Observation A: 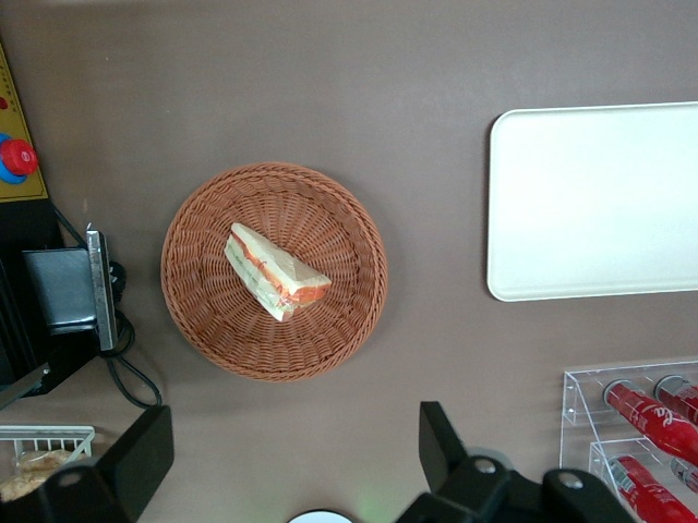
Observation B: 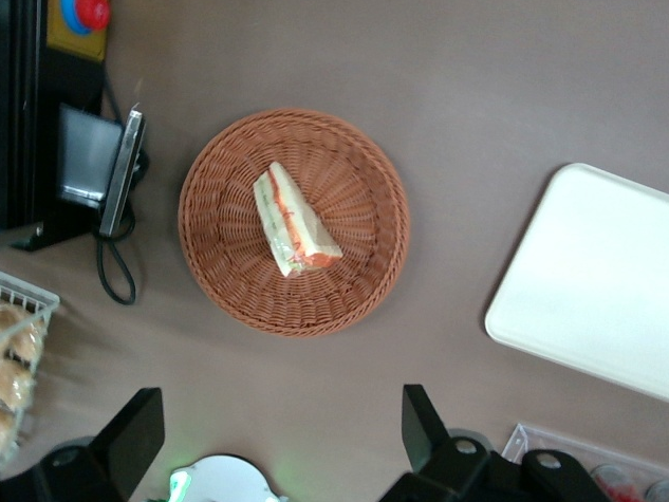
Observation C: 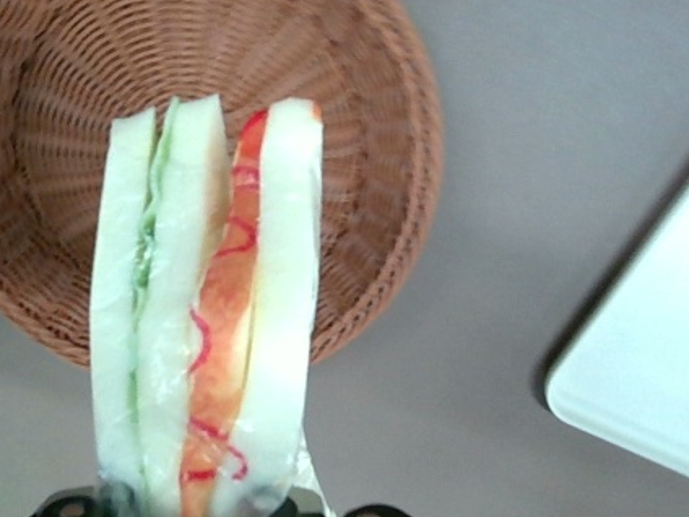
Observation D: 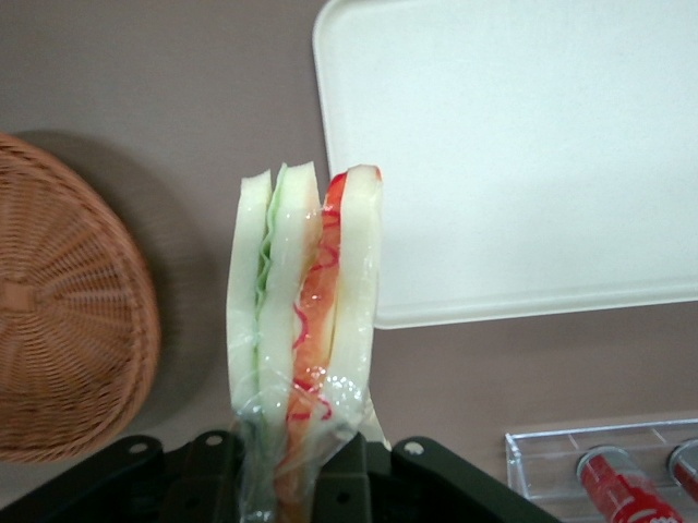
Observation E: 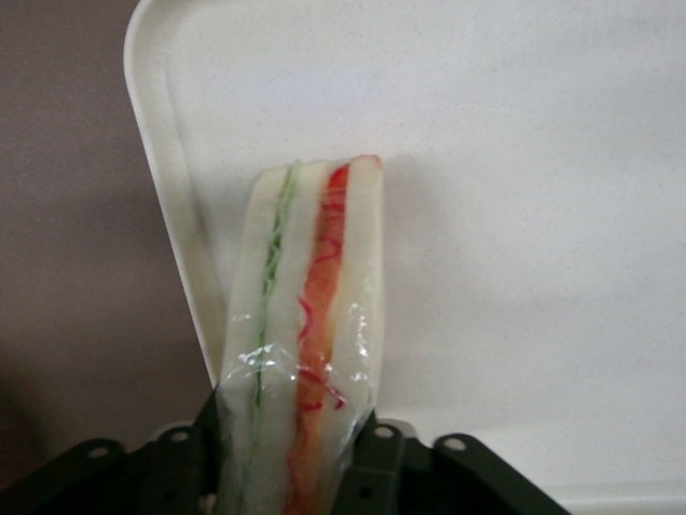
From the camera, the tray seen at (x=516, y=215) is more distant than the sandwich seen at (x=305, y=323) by 54 mm.
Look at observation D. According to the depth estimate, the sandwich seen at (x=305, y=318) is 121 mm from the camera.
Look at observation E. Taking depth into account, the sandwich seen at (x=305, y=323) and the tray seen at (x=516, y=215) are 105 mm apart.
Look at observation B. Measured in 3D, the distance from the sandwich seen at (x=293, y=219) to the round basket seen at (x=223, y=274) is 159 mm.
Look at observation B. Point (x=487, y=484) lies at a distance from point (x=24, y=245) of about 550 mm.
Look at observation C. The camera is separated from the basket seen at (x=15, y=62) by 348 mm.
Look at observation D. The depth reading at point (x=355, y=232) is 132 mm.
